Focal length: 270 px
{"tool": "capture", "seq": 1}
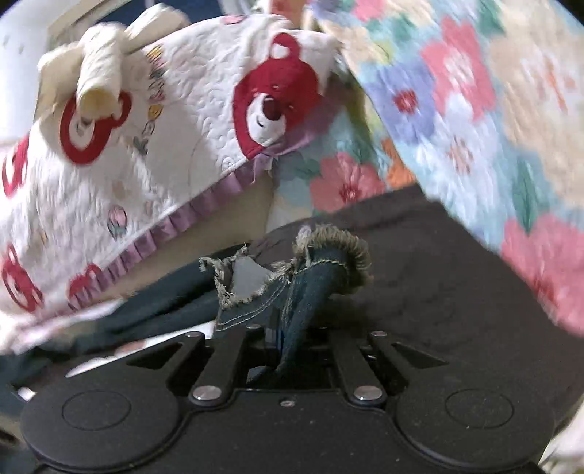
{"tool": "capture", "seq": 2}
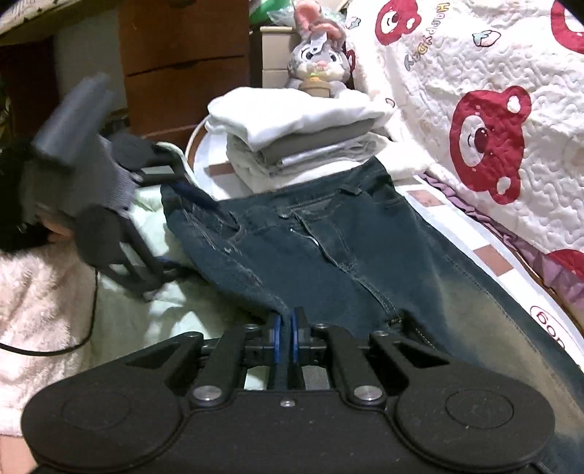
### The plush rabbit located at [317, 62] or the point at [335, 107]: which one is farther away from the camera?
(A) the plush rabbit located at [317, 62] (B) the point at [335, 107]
A

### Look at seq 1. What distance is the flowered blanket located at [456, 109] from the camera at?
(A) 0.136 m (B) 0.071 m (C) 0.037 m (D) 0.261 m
D

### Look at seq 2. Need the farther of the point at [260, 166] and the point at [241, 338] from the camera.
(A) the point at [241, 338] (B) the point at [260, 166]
B

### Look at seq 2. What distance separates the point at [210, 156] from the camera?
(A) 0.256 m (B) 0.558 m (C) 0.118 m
B

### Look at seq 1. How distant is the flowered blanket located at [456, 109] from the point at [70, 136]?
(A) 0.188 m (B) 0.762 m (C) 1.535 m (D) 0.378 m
B

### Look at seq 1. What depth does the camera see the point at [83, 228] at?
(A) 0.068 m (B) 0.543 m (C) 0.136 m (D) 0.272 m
B

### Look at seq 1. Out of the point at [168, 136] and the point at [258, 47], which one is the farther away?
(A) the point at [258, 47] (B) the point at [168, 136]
B

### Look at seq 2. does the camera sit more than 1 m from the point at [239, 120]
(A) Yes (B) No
B

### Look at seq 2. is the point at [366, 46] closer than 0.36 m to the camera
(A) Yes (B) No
B

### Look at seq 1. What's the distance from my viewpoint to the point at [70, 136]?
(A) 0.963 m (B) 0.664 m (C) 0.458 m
C

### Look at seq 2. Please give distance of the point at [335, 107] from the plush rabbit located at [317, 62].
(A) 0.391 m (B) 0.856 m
A

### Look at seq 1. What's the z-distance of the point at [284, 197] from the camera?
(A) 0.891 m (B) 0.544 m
B

